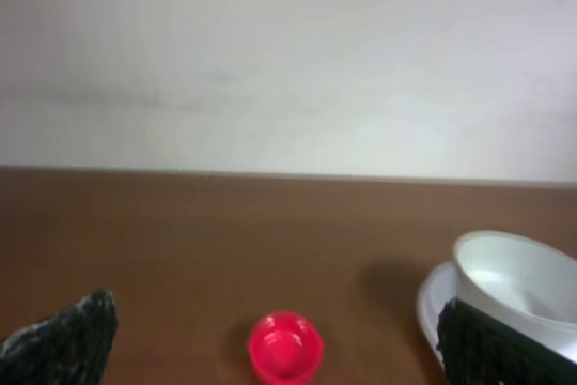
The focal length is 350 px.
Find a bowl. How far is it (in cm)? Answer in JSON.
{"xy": [286, 342], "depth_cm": 31.3}
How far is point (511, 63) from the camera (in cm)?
58.1
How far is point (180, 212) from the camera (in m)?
0.508
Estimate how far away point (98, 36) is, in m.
0.527
